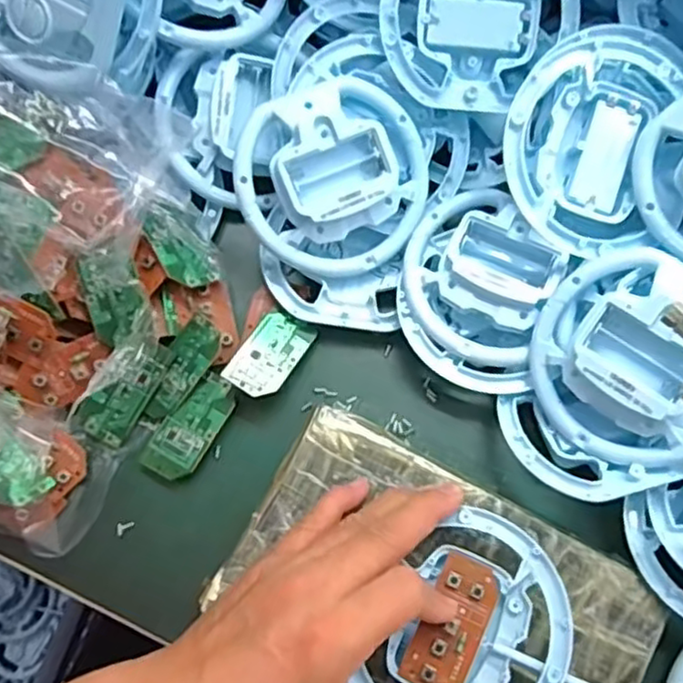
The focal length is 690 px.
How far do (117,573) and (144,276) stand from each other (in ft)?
0.538

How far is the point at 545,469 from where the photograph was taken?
337 mm

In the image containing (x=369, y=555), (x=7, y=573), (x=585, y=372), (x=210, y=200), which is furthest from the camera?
(x=7, y=573)

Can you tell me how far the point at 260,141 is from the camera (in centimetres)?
37.6

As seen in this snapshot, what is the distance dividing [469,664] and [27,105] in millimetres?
344

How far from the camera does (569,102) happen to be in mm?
351

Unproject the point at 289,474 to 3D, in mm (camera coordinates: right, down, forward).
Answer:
(-26, 69, 354)

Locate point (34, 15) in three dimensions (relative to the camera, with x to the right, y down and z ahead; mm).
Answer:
(-159, -169, 379)

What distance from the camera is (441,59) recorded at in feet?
1.279

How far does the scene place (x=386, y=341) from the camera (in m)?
0.395

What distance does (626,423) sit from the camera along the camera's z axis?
0.326 metres

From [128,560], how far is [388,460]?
0.505ft

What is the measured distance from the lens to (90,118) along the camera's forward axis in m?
0.369

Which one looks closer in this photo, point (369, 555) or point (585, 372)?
point (369, 555)

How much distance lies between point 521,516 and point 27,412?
262mm

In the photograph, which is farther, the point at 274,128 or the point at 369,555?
the point at 274,128

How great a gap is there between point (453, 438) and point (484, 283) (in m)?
0.087

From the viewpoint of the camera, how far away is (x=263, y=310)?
0.400m

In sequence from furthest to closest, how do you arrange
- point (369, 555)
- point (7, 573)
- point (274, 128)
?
point (7, 573) → point (274, 128) → point (369, 555)

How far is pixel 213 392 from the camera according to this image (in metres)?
0.383

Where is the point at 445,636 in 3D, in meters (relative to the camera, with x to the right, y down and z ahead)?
(0.048, 0.135, 0.307)

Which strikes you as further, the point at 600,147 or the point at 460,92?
the point at 460,92
